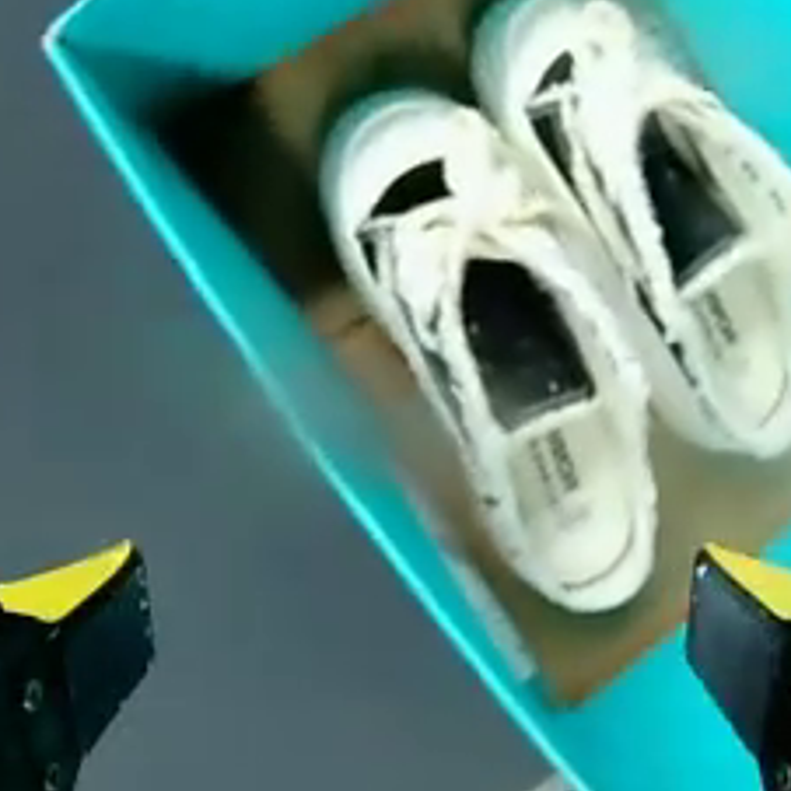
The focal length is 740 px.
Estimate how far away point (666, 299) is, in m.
0.284
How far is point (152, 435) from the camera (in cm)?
35.7
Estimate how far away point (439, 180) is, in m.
0.325
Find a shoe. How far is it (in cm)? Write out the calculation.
Location: (460, 253)
Edge pixels: (423, 390), (601, 293)
Size in the image = √((601 - 423)² + (390 - 293)²) = 203 px
Real size ≈ 8.0 cm
Distance = focal length × real size / size in the image = 740 × 8.0 / 203 = 29.2 cm
